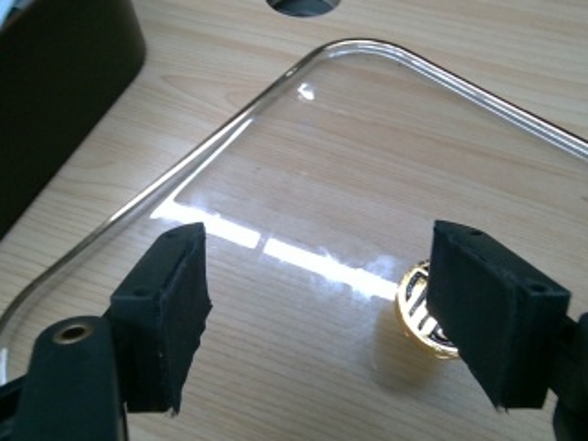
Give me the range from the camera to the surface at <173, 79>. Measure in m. 0.218m.
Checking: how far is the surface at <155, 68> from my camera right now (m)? 0.222m.
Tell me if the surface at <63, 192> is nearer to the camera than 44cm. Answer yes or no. Yes.
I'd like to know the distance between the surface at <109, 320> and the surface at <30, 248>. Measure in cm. 12.8cm.
